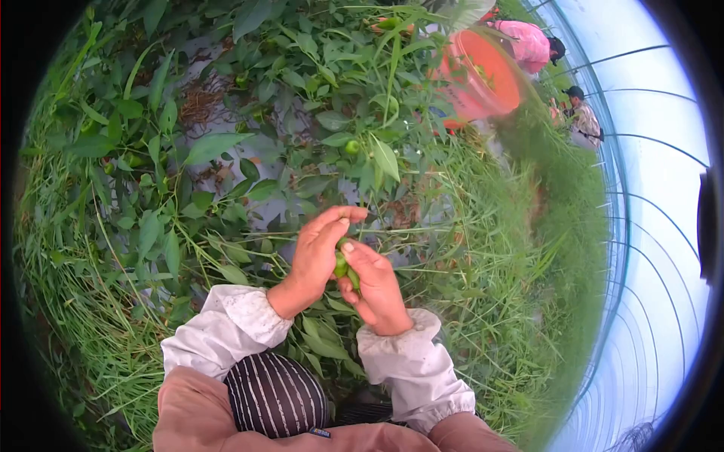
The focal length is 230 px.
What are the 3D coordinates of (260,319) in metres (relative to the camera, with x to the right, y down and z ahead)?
(-0.128, 0.115, 0.251)

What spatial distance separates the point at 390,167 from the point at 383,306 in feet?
0.58

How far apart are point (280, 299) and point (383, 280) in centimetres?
13.3

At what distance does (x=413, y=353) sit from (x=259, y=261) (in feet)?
1.05

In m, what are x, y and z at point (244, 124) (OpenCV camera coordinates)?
(-0.249, -0.216, 0.406)

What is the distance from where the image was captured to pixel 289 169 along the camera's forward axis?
0.33m

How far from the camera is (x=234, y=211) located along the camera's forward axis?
300 mm

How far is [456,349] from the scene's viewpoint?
1.953 feet

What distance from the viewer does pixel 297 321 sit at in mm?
340

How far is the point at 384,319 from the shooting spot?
296 millimetres

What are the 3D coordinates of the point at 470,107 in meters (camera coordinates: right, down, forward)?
(0.320, -0.359, 0.576)

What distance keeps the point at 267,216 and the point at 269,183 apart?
0.724 ft

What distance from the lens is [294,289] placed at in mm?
268

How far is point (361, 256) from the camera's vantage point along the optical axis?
0.29 meters

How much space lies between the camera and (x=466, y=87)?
0.50 metres

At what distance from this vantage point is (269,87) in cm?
28.1

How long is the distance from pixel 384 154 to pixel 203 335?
29.7 centimetres
